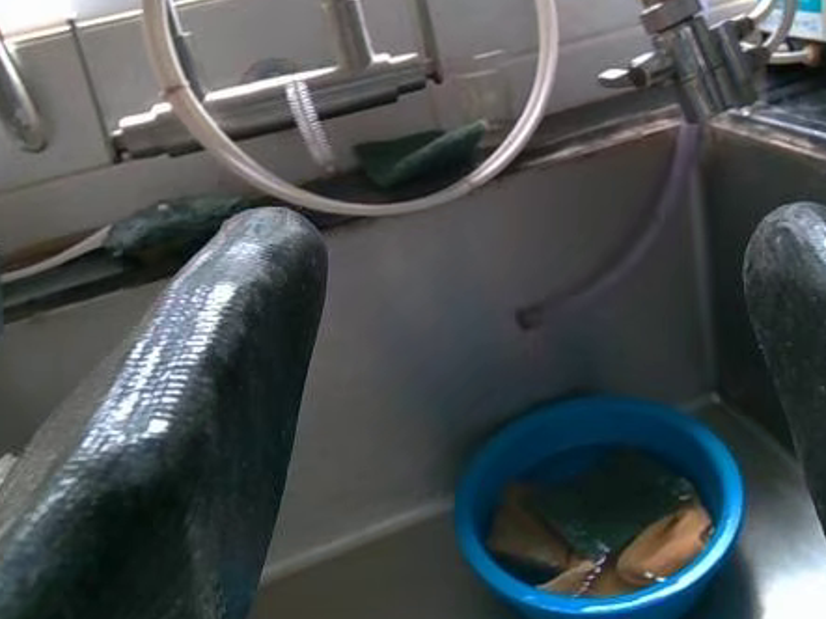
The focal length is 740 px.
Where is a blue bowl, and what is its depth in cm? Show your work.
Location: (586, 426)
Edges: (496, 436), (706, 586)
Size in pixels = √((706 − 496)² + (586 − 436)²) = 258 px
Actual size ≈ 15.3 cm
Depth = focal length × actual size / size in pixels = 740 × 15.3 / 258 = 43.9 cm
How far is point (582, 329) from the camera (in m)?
0.489
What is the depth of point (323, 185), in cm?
42.8
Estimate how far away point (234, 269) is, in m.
0.077
